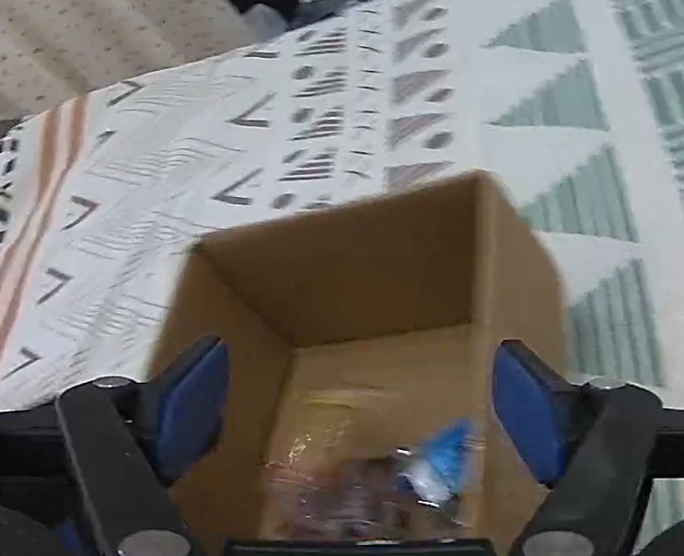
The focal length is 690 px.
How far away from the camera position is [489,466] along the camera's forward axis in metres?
0.187

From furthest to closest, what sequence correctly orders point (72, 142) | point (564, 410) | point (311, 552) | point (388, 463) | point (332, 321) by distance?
point (72, 142) → point (332, 321) → point (388, 463) → point (564, 410) → point (311, 552)

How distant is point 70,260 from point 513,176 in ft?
1.300

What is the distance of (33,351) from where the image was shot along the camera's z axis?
1.735 ft

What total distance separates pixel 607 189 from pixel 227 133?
13.20 inches

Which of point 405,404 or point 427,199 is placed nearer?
point 427,199

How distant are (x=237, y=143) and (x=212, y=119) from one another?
0.053m

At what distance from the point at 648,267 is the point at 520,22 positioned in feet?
0.774

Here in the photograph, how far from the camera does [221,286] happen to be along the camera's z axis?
33.8 cm

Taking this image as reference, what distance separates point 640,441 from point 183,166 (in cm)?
53.4

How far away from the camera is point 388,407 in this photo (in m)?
0.326

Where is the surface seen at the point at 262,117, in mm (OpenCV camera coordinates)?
(-66, -132, 555)

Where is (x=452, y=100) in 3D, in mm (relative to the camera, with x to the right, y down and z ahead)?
(74, -118, 445)

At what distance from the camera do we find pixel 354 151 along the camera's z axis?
0.473m

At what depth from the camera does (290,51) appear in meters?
0.586

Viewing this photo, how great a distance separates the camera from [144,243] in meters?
0.530

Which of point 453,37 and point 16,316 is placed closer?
point 453,37

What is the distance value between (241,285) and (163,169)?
287 millimetres

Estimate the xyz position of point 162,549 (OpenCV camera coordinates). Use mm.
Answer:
(-17, 26, 60)

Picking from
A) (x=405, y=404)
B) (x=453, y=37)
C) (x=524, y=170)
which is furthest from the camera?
(x=453, y=37)

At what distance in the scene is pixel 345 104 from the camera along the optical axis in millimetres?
513

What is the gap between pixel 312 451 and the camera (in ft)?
1.090

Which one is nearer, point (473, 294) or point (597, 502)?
point (597, 502)
